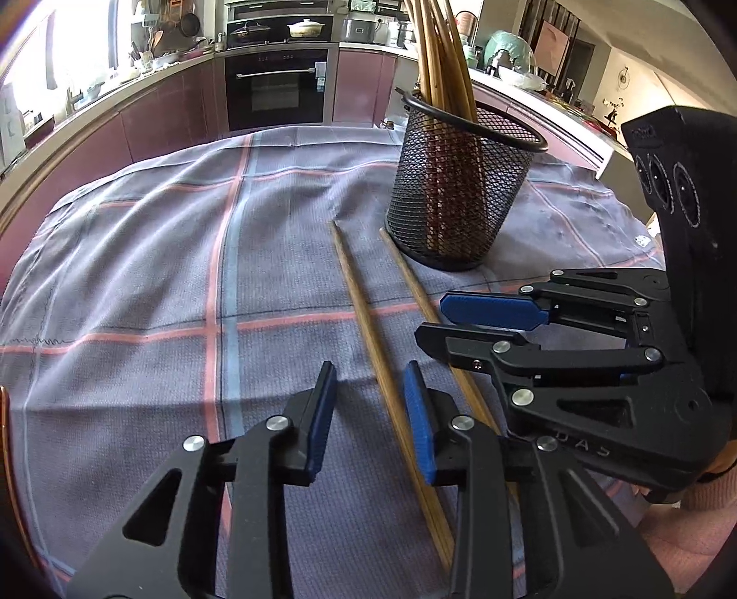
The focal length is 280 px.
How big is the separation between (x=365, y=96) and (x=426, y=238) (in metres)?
2.25

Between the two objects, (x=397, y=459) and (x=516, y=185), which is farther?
(x=516, y=185)

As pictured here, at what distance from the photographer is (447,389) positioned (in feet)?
0.43

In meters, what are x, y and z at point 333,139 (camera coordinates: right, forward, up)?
(-0.041, 0.278, 0.175)

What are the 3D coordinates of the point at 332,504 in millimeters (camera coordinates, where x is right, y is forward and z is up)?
(-16, 93, -84)

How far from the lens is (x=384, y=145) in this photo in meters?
0.28

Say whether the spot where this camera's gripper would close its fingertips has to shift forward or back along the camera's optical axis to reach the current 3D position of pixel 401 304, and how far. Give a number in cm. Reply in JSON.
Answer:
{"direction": "forward", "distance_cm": 2.8}

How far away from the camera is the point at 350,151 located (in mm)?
267

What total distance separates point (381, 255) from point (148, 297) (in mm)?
151

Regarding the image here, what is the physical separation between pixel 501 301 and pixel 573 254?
16.5cm

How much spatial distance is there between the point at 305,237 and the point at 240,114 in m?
2.23

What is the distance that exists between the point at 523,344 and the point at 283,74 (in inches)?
89.24

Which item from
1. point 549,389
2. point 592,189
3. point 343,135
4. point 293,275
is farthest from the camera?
point 592,189

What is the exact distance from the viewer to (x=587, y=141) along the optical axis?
47.0 centimetres

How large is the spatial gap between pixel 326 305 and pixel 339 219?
0.07 m

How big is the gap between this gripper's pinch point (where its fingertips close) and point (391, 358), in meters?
0.01

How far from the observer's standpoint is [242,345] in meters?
0.13

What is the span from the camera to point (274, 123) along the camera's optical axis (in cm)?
183.4

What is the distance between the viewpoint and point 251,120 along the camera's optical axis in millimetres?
1746

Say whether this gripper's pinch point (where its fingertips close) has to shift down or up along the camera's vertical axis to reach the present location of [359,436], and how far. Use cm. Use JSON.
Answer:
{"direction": "down", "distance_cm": 2.5}

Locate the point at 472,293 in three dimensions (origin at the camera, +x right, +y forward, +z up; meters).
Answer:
(0.054, 0.145, 0.002)

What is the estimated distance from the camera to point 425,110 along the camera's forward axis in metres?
0.11

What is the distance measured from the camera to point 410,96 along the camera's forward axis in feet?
0.41

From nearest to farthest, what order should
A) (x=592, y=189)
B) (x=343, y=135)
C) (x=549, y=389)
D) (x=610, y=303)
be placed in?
(x=549, y=389), (x=610, y=303), (x=343, y=135), (x=592, y=189)

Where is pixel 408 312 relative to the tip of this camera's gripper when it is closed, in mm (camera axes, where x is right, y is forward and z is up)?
(21, 26, 27)

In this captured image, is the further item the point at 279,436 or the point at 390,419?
the point at 390,419
